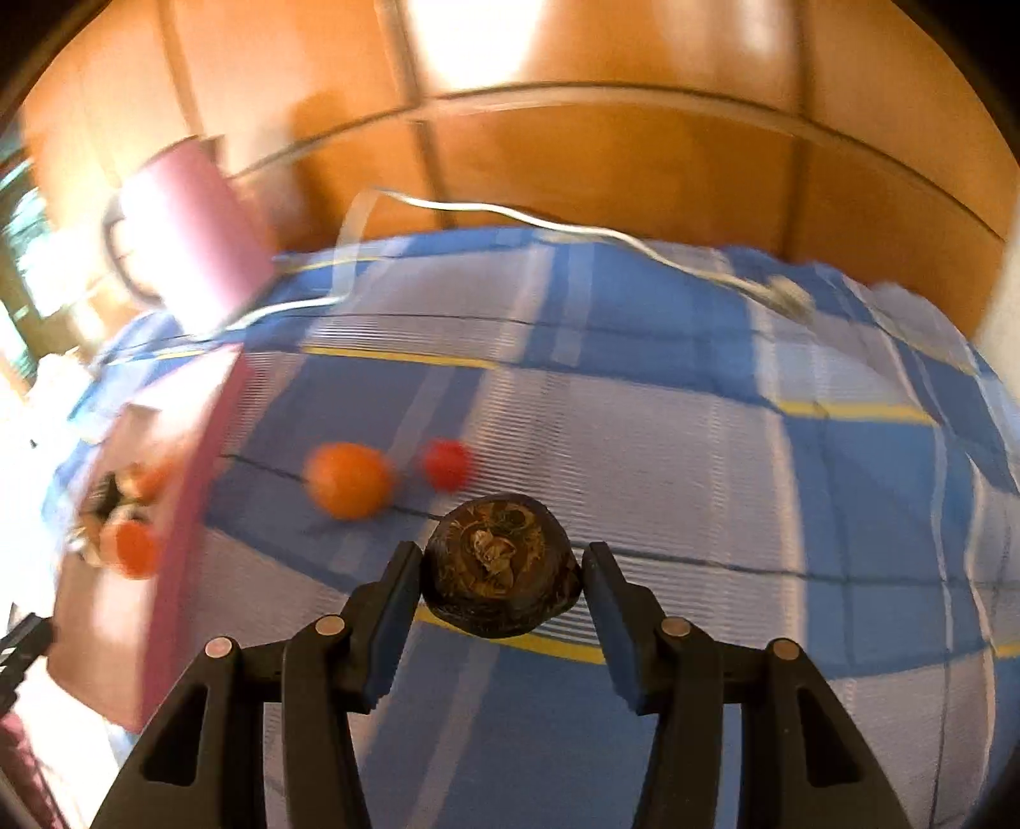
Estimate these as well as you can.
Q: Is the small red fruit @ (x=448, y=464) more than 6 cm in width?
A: no
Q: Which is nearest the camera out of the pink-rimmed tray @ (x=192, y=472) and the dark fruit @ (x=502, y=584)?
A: The dark fruit is in front.
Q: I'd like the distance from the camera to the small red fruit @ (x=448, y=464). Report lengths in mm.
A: Around 177 mm.
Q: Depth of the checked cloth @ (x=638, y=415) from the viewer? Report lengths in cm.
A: 20.3 cm from the camera.
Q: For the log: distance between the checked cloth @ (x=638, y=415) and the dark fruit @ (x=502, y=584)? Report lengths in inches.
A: 5.4 in
